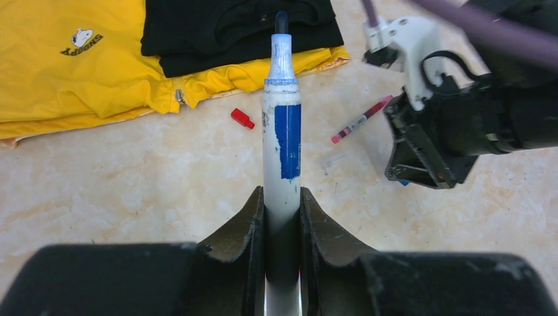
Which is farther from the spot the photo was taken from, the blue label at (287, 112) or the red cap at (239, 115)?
I think the red cap.
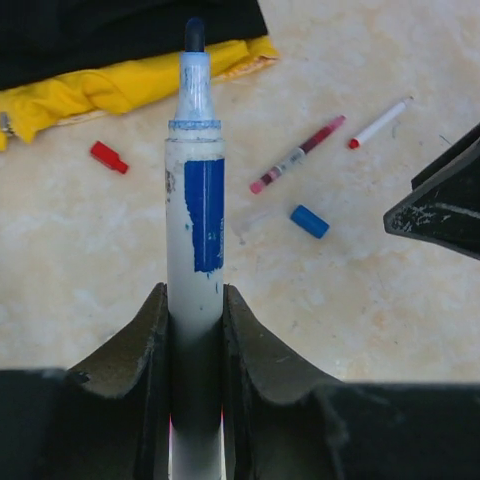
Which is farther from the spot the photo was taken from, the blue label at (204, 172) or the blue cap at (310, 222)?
I think the blue cap.
